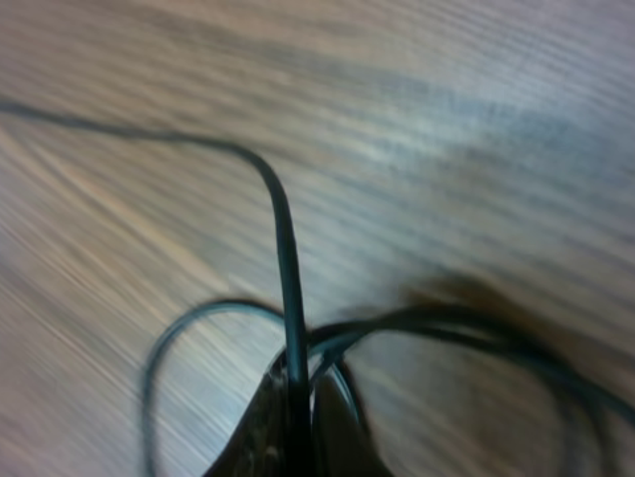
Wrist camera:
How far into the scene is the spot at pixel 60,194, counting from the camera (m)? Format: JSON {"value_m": 0.228}
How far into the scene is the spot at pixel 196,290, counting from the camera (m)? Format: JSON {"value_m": 0.208}
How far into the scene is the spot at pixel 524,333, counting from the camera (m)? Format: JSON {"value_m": 0.165}
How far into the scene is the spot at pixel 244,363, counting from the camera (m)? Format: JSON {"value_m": 0.204}
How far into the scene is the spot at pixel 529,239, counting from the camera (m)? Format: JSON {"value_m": 0.161}
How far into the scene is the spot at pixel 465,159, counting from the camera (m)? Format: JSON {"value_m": 0.165}
